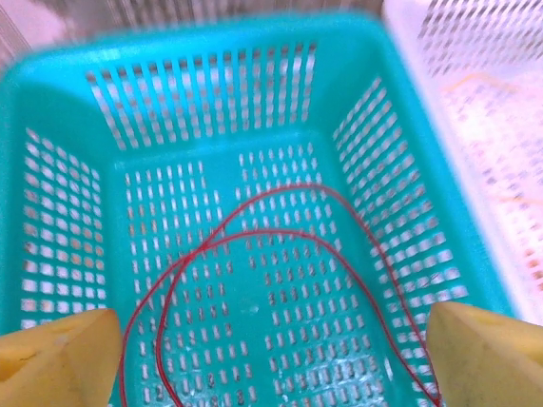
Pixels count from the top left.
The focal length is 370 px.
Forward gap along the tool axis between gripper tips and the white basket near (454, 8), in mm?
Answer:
About 270 mm.
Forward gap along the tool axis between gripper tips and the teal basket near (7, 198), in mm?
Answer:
About 106 mm.
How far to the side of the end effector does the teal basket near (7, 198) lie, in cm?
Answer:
14 cm left.
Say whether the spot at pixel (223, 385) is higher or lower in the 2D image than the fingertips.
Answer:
Lower.
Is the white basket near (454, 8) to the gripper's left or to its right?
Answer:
Right.
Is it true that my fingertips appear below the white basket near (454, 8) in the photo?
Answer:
Yes.
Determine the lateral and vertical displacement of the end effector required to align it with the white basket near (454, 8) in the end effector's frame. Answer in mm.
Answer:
153 mm right, 74 mm up.
